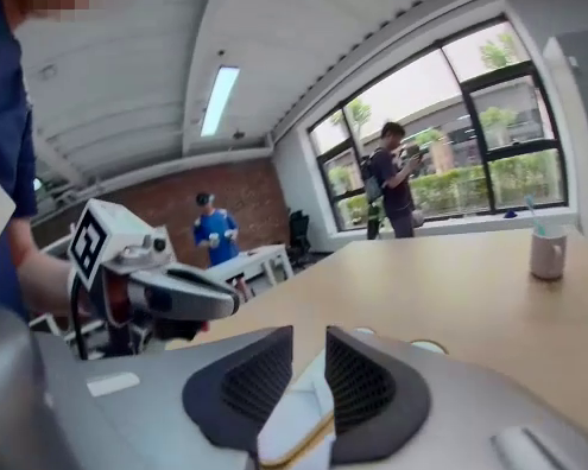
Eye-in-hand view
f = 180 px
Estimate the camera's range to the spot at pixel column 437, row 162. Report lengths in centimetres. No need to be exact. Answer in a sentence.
The estimated depth of the spot at pixel column 437, row 162 from the camera is 173 centimetres.

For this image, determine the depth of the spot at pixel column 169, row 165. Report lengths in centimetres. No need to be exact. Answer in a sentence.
The distance between the lens and the spot at pixel column 169, row 165 is 253 centimetres.

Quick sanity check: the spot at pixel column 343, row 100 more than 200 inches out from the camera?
No.

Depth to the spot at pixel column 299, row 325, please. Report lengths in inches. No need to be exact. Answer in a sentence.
Measured from the camera, the spot at pixel column 299, row 325 is 16 inches away.

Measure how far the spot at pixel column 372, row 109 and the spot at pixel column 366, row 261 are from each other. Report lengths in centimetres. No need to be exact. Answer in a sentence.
The distance separating the spot at pixel column 372, row 109 and the spot at pixel column 366, row 261 is roughly 259 centimetres.

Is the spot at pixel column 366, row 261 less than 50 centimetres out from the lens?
No.

